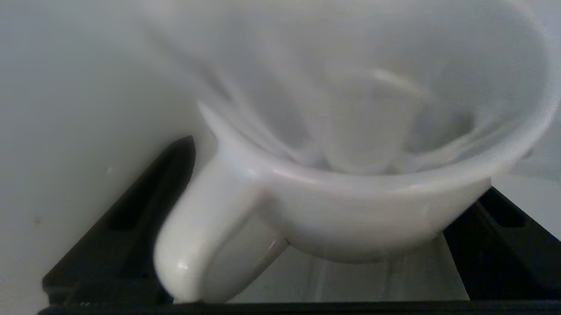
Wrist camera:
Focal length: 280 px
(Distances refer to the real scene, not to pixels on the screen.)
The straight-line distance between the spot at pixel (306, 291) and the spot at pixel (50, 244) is 115 mm.
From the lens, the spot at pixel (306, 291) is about 114 mm away.
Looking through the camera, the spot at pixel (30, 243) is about 119 mm away.
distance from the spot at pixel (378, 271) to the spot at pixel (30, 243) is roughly 147 mm
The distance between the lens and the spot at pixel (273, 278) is 116 mm.
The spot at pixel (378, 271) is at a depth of 115 mm.
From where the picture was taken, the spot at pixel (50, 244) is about 124 mm away.
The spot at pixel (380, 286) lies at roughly 112 mm from the camera.
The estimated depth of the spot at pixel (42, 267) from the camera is 122 mm.
